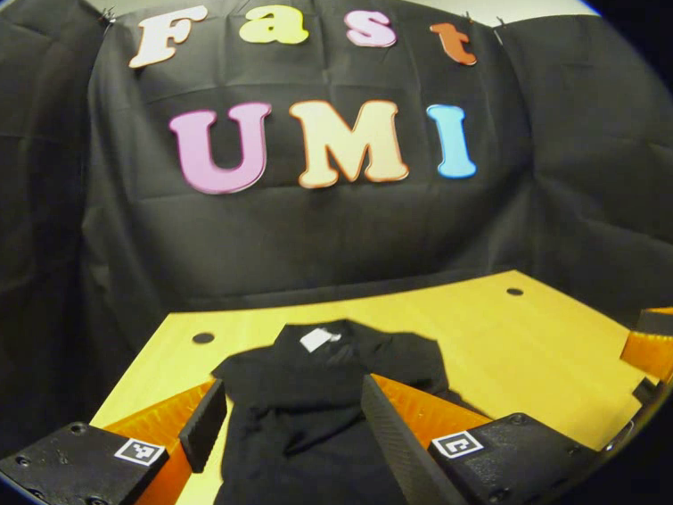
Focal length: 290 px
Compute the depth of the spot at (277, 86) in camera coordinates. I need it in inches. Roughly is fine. Around 27 in.
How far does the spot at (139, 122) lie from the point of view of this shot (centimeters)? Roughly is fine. Around 63 cm.
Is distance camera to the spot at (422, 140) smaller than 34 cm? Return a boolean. False
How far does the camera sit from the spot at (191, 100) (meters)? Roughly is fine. Around 0.64 m.
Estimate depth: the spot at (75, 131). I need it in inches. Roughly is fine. Around 20 in.
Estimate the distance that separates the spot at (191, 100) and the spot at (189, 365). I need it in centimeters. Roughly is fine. Around 80 cm.
